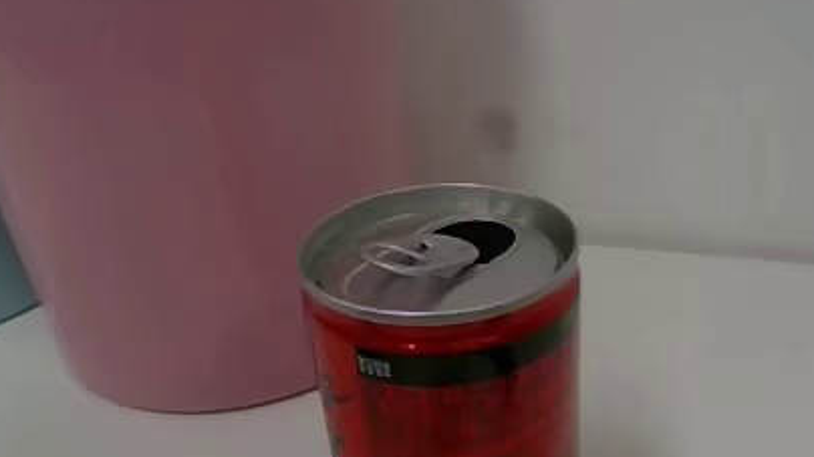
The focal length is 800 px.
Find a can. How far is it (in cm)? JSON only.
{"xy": [444, 443], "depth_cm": 14.2}
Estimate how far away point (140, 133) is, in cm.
22.6
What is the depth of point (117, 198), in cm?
23.7
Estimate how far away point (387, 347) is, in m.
0.13
